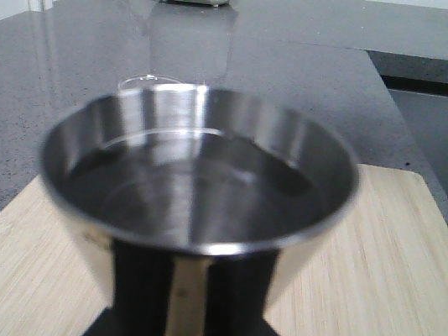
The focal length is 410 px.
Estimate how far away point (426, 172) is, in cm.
37.3
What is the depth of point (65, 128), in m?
0.073
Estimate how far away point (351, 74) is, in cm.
60.3
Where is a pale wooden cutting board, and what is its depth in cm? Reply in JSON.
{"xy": [362, 312], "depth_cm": 21.0}
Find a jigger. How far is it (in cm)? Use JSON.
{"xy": [197, 193], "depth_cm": 9.3}
